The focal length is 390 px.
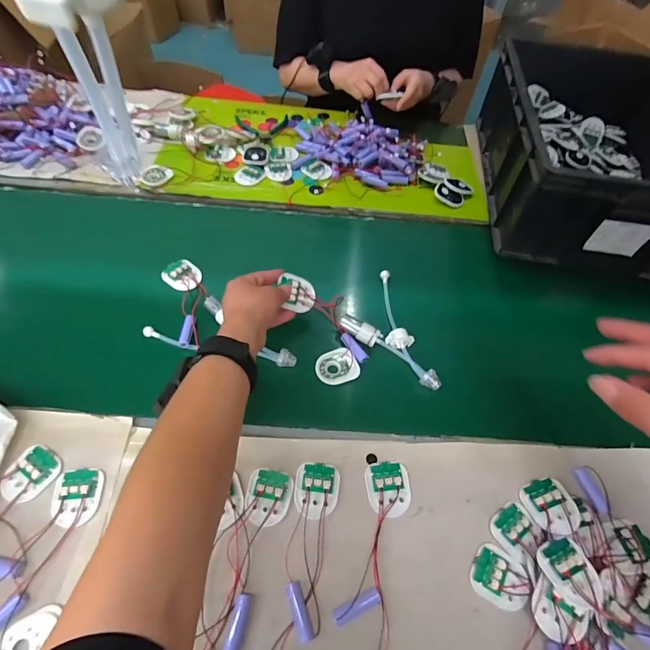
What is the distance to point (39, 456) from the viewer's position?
43.8cm

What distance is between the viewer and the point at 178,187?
71.3cm

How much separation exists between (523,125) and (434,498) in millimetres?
584

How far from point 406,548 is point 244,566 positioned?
171mm

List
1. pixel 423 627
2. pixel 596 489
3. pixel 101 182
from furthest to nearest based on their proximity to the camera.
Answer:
pixel 101 182
pixel 596 489
pixel 423 627

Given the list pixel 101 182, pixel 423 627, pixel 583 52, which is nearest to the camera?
pixel 423 627

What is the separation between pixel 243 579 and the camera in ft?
1.28

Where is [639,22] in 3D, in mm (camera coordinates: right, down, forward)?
(1236, -1191, 1515)

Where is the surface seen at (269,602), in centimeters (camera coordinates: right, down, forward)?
(-5.6, 27.6, 38.3)

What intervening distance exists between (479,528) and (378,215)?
526 millimetres

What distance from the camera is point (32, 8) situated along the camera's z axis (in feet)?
0.35

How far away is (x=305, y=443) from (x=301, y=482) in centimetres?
4.5

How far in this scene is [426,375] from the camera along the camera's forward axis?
51.8 cm

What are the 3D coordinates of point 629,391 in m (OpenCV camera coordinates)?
(0.213, 0.046, 0.270)

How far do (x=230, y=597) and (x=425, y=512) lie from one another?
0.22m

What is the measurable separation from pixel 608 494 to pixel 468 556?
181mm

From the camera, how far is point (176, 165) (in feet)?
2.42

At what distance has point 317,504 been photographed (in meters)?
0.43

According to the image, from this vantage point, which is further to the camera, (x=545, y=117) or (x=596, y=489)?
(x=545, y=117)

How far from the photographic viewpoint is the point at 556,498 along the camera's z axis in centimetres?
42.9

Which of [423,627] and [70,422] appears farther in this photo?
[70,422]

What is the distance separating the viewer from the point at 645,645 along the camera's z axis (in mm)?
375
